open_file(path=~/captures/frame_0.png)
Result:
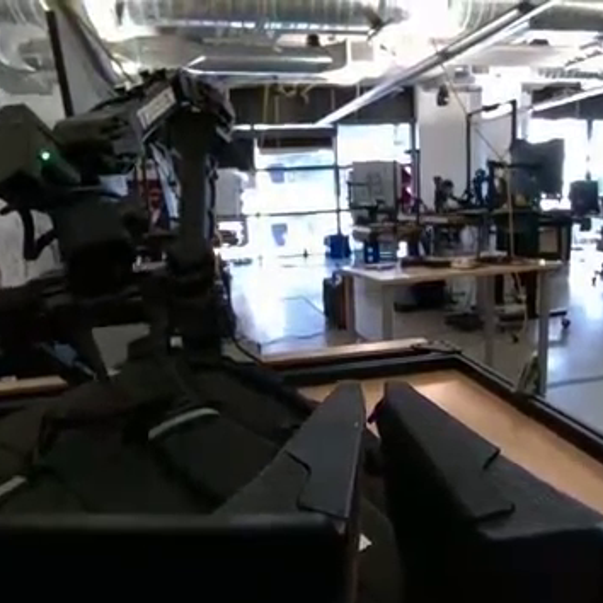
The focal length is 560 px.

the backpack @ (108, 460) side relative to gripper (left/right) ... Left.
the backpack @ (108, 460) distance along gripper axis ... 23 cm.
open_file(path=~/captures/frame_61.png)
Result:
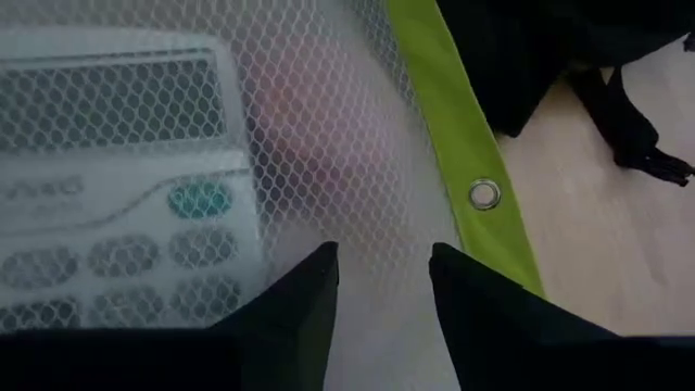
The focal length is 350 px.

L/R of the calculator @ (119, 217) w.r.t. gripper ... Left.
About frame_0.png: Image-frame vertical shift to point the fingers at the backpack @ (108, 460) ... Down.
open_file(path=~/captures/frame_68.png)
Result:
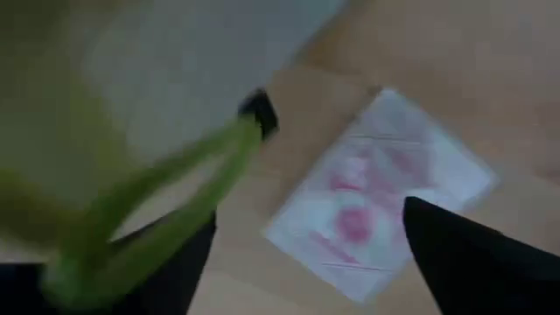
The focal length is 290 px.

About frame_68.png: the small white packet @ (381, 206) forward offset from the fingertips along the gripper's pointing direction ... 4 cm.
